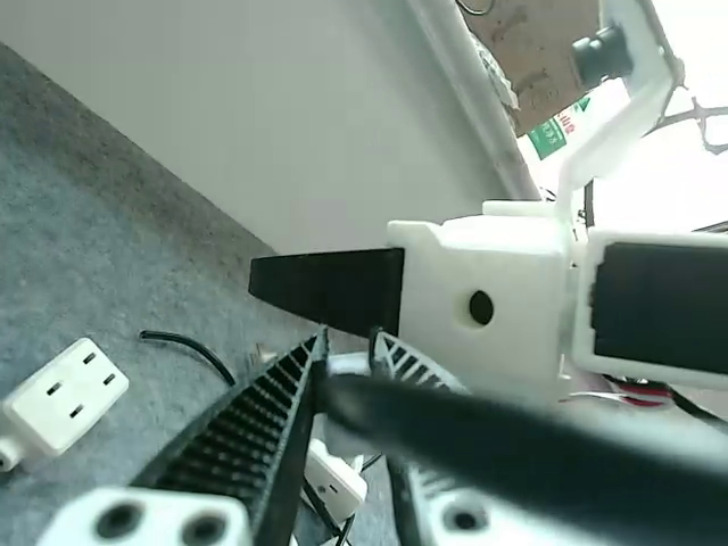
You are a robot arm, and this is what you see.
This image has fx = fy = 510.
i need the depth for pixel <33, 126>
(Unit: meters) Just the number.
0.339

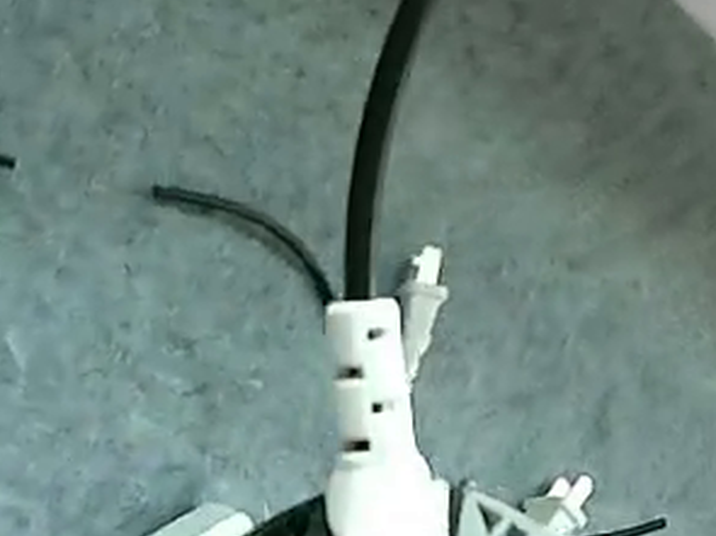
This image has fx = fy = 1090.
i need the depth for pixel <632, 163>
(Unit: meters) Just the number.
0.473

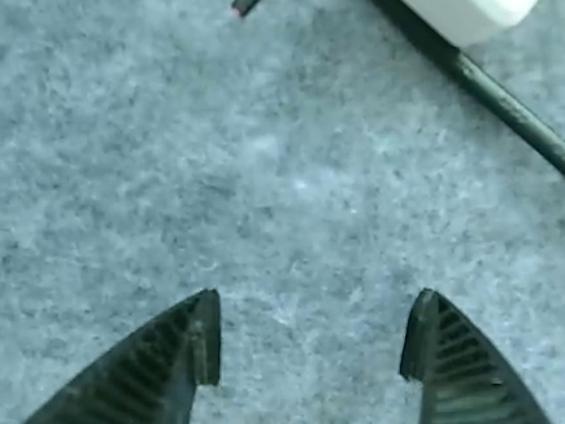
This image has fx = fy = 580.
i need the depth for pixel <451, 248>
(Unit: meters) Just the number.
0.160

